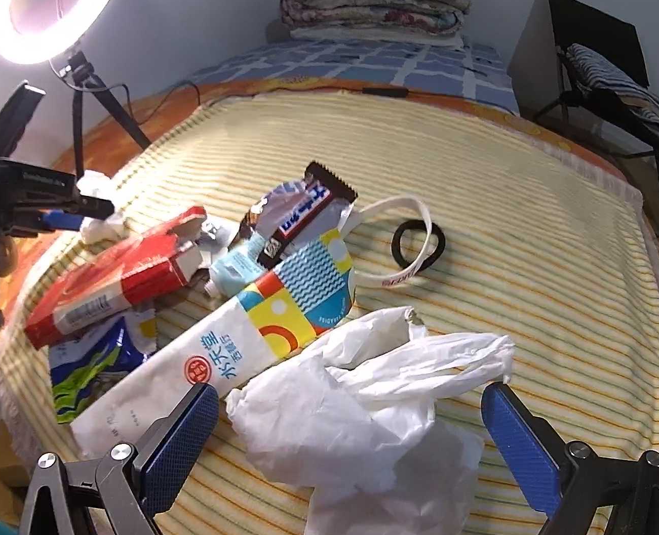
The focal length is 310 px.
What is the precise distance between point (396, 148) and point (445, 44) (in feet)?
3.314

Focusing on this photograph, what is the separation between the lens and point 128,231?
238 millimetres

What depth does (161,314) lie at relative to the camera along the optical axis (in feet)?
0.588

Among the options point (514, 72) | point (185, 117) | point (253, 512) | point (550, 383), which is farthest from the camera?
point (514, 72)

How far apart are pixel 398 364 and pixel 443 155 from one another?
234mm

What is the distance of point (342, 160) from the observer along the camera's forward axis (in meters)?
0.268

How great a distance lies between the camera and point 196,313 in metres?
0.178

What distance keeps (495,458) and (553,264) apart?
5.73 inches

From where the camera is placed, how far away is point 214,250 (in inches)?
8.20

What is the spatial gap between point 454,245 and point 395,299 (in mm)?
62

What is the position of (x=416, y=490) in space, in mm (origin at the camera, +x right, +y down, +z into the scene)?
(32, 84, 92)

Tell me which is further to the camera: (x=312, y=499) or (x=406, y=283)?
(x=406, y=283)

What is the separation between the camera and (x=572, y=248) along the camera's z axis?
0.193m

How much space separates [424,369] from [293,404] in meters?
0.046

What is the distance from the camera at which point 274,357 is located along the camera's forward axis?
13.7 centimetres

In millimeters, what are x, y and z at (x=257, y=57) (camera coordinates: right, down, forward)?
(-243, -681, 825)

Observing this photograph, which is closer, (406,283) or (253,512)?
(253,512)

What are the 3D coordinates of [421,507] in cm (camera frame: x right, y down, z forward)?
(3.4, 9.0, 8.8)

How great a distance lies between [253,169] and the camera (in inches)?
10.56

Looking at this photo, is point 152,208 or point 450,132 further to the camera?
point 450,132

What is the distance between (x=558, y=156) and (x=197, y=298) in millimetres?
400

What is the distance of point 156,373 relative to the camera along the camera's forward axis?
0.131m

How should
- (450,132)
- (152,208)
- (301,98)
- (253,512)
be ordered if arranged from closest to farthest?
(253,512), (152,208), (450,132), (301,98)
